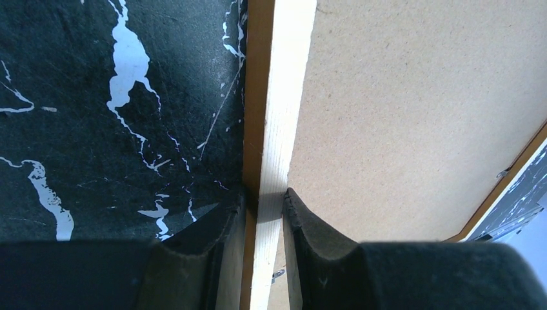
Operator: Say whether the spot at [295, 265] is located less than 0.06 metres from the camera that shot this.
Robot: No.
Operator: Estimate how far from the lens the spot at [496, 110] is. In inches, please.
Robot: About 8.6 inches.
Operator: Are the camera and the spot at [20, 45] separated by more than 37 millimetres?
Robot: Yes.
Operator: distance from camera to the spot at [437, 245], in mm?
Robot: About 34 millimetres.
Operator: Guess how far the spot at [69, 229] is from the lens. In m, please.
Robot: About 0.117 metres.
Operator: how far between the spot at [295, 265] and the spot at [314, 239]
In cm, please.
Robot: About 1.5 centimetres.
